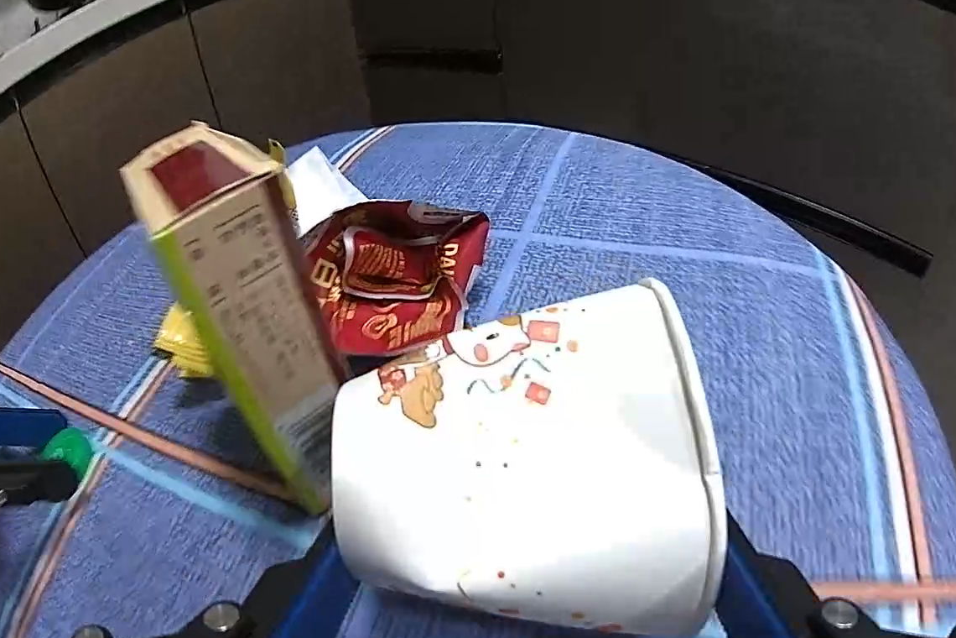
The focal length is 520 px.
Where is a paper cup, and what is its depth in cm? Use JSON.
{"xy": [528, 466], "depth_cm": 10.0}
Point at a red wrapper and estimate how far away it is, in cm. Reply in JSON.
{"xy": [388, 276], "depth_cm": 20.1}
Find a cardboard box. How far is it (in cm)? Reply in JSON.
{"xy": [206, 196], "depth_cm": 8.6}
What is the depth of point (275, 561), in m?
0.139
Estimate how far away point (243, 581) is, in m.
0.134
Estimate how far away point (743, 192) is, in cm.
61.5
